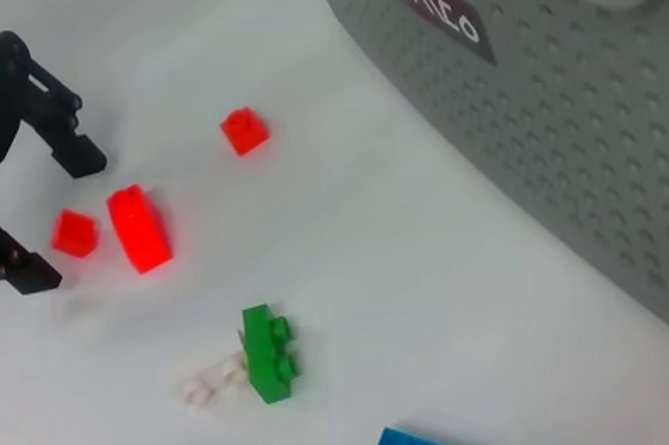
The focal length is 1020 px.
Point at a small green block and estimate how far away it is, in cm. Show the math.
Pixel: (266, 334)
Endpoints: (265, 305), (275, 402)
Size in the image = sqrt((275 - 265)^2 + (402 - 305)^2) = 98 px
Real size: about 3.4 cm
Distance from the camera = focal length * real size / size in the image = 1020 * 3.4 / 98 = 35.4 cm
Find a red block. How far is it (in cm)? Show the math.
Pixel: (136, 219)
Endpoints: (121, 191), (158, 264)
Size in the image = sqrt((158 - 121)^2 + (264 - 191)^2) = 82 px
Real size: about 3.5 cm
Distance from the camera = focal length * real size / size in the image = 1020 * 3.5 / 82 = 43.5 cm
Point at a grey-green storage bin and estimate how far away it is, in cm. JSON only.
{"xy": [602, 83], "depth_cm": 23.5}
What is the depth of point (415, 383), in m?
0.339
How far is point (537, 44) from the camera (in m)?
0.250
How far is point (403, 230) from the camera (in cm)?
37.8
